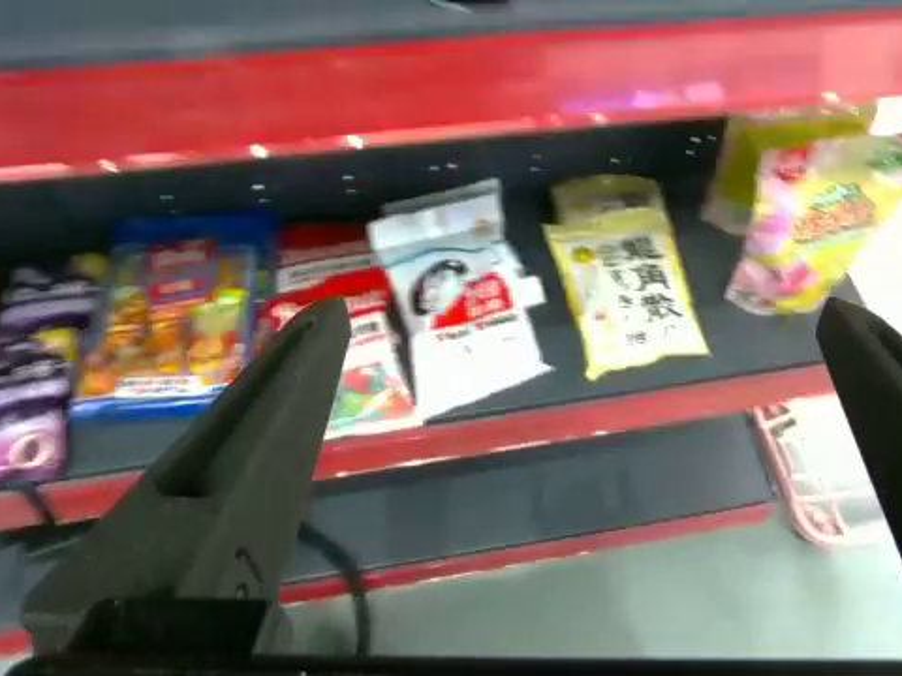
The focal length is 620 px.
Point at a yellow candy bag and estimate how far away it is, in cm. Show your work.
Pixel: (613, 250)
Endpoints: (569, 306), (683, 273)
Size in the image = √((683 − 569)² + (306 − 273)²) = 119 px
Real size ≈ 13.5 cm
Depth = focal length × real size / size in the image = 620 × 13.5 / 119 = 70.3 cm
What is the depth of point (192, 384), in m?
0.593
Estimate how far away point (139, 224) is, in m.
0.680
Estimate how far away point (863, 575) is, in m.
1.039
